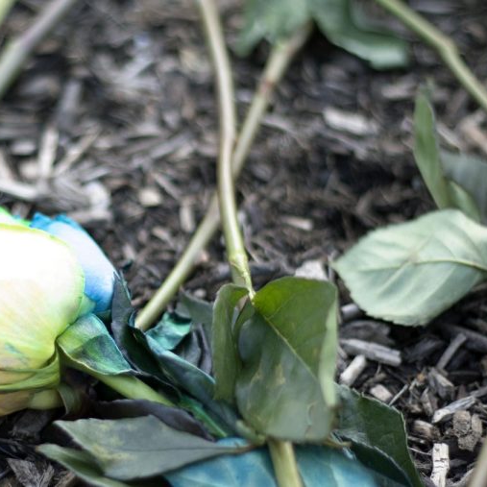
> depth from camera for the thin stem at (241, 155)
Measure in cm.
38.2cm.
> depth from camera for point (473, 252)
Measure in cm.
33.8cm.
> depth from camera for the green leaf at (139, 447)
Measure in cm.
28.3cm.
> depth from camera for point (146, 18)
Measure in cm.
45.7cm.
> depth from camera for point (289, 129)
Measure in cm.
41.5cm.
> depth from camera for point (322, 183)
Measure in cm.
39.8cm.
